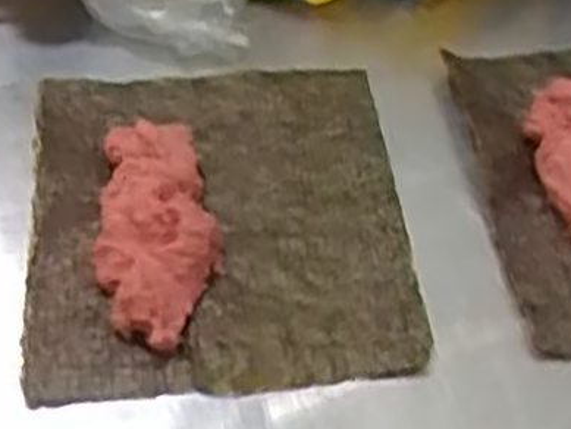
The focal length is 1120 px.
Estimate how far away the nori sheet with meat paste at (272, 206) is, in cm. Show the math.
Endpoints: (24, 314), (428, 317)
Physical size: about 20.3 cm
Apparent size = sqrt((428 - 24)^2 + (317 - 314)^2) = 404 px
Depth = focal length * physical size / apparent size = 1120 * 20.3 / 404 = 56.3 cm
